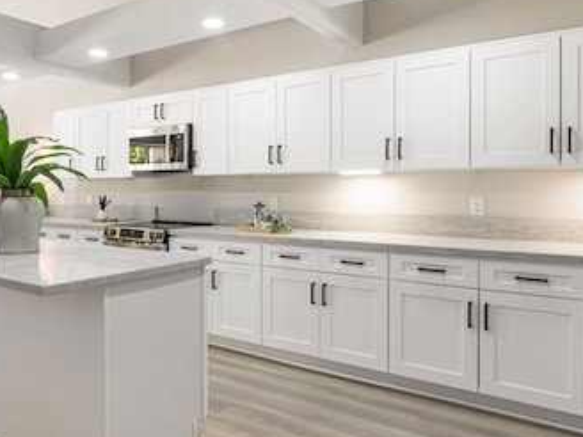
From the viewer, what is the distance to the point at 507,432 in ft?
9.66

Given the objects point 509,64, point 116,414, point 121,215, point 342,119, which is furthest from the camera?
point 121,215

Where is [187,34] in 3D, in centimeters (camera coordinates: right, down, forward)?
(-84, -148, 388)

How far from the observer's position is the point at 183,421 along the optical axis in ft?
8.28

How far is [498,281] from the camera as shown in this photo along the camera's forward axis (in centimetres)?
305

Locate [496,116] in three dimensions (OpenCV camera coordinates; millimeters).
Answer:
(1260, -651, 3290)

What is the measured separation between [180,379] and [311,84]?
2.47m

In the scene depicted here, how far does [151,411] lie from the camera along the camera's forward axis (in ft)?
7.61

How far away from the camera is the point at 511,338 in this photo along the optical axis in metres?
3.05

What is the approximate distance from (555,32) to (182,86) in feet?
10.8

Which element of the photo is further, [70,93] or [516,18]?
[70,93]

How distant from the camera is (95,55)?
4.26 metres

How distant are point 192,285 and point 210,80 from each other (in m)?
2.89

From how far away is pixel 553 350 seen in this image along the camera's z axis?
2.95 m

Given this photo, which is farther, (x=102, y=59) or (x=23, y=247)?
(x=102, y=59)

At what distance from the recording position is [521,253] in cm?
295

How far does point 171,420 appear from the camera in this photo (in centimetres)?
244

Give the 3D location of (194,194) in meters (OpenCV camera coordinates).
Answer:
(-1.01, -0.26, 5.11)

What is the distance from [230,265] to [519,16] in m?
2.68

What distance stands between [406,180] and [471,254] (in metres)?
1.02

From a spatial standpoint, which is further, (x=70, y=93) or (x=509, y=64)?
(x=70, y=93)

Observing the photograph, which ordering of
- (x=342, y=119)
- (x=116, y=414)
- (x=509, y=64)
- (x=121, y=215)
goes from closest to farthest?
(x=116, y=414), (x=509, y=64), (x=342, y=119), (x=121, y=215)

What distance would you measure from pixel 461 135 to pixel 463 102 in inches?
8.6
